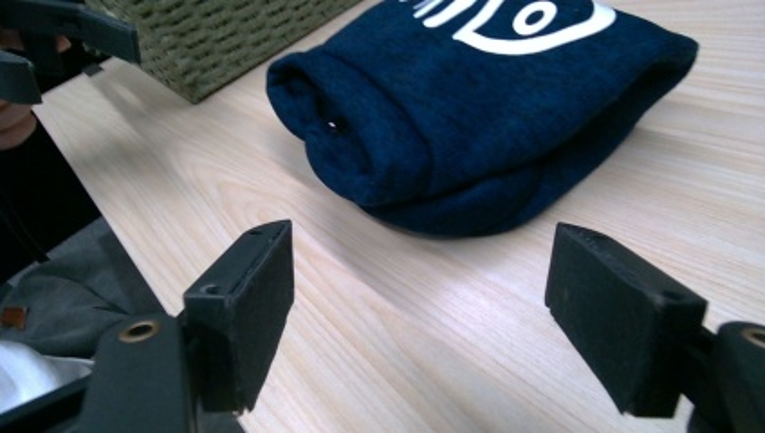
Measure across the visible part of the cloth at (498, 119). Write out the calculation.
True size ≈ 18.7 cm
Opposite edges: (280, 119), (637, 119)
Apparent size = 637 - 280 = 357 px
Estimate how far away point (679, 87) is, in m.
0.209
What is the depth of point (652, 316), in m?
0.063
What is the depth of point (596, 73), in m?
0.155
